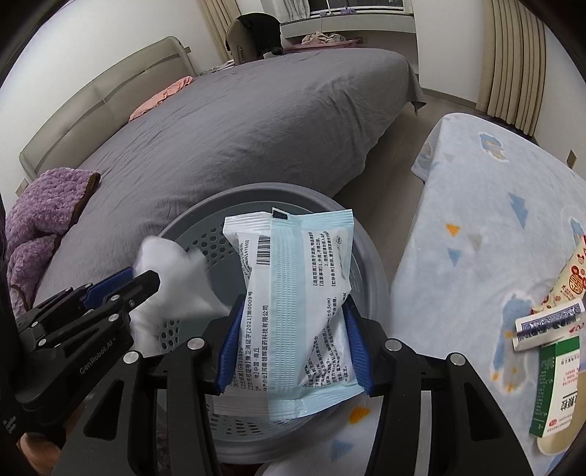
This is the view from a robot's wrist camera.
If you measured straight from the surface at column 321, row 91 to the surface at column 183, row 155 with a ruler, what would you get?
Around 33.4 cm.

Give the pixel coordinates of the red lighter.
I can't see the red lighter here.

